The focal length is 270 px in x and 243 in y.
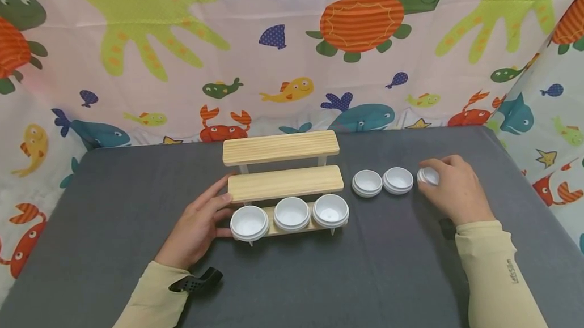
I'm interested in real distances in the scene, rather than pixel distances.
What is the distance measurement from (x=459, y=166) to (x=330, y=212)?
0.239 meters

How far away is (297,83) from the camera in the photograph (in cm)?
56.3

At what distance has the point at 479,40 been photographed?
0.489 metres

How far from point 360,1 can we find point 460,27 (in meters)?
0.202

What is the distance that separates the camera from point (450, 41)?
0.494 metres

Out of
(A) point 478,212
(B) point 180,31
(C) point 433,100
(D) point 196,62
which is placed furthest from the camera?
(C) point 433,100

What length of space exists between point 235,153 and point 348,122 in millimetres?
321

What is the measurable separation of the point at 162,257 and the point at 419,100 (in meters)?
0.610

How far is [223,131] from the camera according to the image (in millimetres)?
673

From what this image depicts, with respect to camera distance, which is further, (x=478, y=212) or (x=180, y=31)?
(x=180, y=31)

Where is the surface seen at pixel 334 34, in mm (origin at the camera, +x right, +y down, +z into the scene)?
(75, -255, 474)

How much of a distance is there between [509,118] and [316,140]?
593mm

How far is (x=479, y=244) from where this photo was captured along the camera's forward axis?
1.245 feet

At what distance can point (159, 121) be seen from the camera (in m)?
0.637

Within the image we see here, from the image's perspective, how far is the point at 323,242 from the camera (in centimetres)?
51.8

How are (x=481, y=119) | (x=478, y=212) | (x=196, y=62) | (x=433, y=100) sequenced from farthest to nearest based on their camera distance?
1. (x=481, y=119)
2. (x=433, y=100)
3. (x=196, y=62)
4. (x=478, y=212)

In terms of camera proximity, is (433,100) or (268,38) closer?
(268,38)

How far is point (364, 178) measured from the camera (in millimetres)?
555

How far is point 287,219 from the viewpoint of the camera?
0.499m

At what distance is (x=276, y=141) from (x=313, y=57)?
0.196 metres

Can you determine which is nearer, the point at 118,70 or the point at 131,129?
the point at 118,70

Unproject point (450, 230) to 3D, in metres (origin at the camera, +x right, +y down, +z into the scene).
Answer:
(0.277, 0.130, 0.468)

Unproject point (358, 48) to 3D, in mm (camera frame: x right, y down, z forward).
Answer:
(124, -242, 498)
